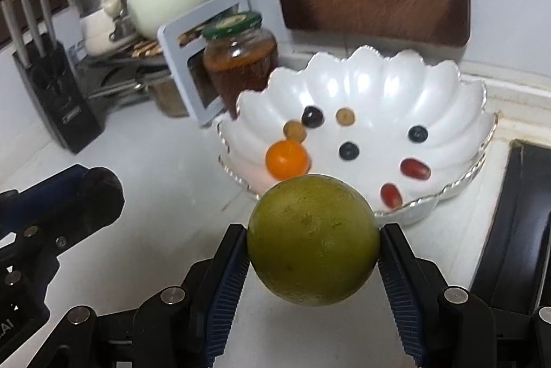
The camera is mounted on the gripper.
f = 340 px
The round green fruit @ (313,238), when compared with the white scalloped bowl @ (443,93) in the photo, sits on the left.
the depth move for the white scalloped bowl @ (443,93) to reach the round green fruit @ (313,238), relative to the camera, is closer
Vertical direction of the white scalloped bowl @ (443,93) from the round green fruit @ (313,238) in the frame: up
